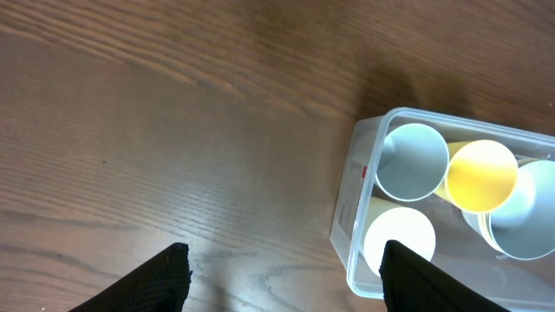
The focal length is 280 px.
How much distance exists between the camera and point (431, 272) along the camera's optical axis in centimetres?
6.9

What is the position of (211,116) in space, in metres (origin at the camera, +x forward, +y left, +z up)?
(0.328, 0.080, 0.046)

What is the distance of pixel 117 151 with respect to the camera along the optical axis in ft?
1.05

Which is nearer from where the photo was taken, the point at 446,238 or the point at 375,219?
the point at 375,219

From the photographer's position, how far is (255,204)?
34.8cm

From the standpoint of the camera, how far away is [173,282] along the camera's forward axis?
3.27 inches

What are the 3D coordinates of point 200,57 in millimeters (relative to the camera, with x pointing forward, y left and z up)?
(319, 90, 112)

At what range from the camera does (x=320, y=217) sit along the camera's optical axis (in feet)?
1.19

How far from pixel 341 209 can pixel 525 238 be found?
0.24 m

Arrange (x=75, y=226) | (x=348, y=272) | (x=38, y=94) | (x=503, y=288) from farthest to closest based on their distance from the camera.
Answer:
1. (x=503, y=288)
2. (x=75, y=226)
3. (x=38, y=94)
4. (x=348, y=272)

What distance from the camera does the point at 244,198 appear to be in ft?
1.13

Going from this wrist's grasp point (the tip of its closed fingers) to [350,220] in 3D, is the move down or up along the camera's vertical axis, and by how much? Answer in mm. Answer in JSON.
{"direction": "down", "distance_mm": 32}

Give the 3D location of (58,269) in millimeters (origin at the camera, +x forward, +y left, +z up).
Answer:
(327, 260, -133)

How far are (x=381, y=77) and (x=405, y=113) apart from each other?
113 millimetres

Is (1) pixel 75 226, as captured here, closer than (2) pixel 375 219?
No

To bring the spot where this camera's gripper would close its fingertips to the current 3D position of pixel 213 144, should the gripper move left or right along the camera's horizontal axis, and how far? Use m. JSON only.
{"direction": "left", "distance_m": 0.077}

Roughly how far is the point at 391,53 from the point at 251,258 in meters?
0.31

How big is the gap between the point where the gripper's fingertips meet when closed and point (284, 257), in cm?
28.4

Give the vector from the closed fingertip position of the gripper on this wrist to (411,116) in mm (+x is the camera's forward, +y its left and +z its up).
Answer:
(162, -122, 70)

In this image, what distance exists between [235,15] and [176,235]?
0.878 ft

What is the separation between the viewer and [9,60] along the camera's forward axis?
0.29 m

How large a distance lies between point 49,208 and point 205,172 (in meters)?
0.18

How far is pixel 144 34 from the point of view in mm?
308

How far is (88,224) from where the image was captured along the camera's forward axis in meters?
0.33

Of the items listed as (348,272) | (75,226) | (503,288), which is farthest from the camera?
(503,288)

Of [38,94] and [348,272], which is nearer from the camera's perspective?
[348,272]

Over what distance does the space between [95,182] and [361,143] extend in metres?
0.31
